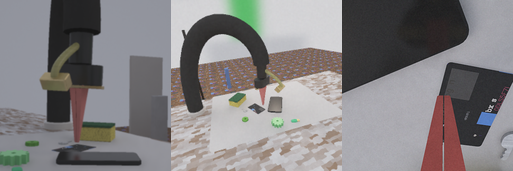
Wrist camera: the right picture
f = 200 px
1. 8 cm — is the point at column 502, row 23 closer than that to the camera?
No.
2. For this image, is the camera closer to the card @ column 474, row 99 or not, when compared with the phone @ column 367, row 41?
No.
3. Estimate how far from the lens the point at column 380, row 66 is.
Maybe 13.8 cm.
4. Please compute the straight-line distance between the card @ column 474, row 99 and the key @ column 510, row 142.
Looks like 6.6 cm.
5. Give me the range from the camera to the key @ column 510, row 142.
It's roughly 18.5 cm from the lens.
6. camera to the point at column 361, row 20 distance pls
About 12.1 cm from the camera.
